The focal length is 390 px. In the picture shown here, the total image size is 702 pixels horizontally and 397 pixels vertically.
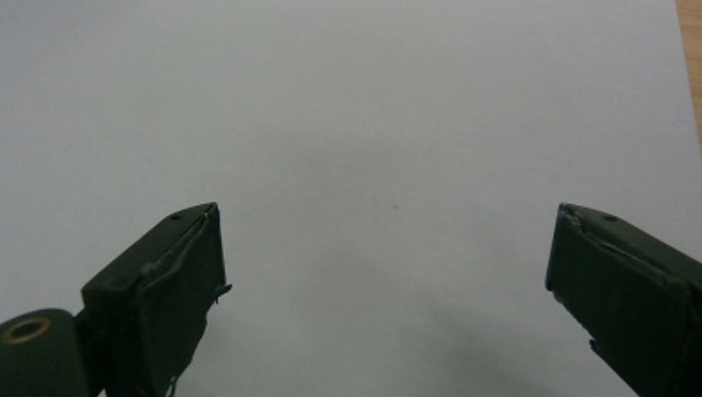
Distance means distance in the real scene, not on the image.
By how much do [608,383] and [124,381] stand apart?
13.2 centimetres

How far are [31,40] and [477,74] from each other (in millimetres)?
233

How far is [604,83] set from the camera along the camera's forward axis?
0.191 metres

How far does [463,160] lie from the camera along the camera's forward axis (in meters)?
0.165

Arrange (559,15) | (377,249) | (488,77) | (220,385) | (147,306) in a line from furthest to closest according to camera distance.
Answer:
1. (559,15)
2. (488,77)
3. (377,249)
4. (220,385)
5. (147,306)

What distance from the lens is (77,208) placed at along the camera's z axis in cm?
14.9

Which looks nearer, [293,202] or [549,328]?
[549,328]

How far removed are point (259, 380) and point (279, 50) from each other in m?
0.158

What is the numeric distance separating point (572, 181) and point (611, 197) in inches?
0.62

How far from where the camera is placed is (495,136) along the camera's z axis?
0.563ft

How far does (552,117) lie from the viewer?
0.178 meters

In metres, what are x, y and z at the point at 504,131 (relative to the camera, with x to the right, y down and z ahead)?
(0.069, -0.030, 0.173)

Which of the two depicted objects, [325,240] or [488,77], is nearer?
[325,240]

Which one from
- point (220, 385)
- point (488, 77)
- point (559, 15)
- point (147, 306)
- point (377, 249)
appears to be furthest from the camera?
point (559, 15)

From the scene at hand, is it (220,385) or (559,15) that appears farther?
(559,15)

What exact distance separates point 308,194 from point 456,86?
0.304 feet

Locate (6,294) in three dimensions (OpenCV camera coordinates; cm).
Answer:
(-11.7, 3.2, 13.0)

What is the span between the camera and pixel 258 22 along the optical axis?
0.218 meters

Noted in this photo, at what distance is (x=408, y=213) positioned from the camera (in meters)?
0.150

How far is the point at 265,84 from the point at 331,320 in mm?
119

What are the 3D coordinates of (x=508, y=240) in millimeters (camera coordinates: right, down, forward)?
(59, 16, 145)

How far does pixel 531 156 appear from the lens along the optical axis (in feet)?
0.543

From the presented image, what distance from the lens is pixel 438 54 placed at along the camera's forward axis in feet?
0.664
